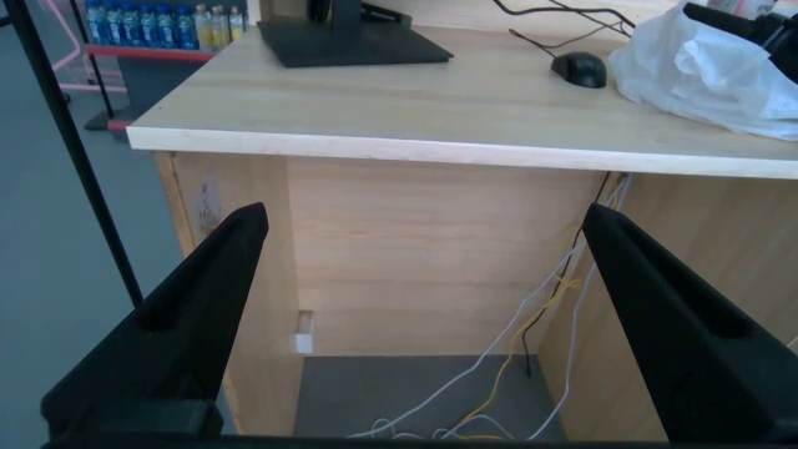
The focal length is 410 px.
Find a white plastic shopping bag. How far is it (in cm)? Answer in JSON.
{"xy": [691, 69], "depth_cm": 38.9}
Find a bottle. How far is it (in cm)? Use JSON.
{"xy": [187, 31], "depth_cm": 161.4}
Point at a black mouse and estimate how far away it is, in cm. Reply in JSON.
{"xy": [580, 67], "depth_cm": 51.5}
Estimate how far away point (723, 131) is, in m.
0.409
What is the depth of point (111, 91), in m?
2.284
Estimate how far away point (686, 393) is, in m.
0.086
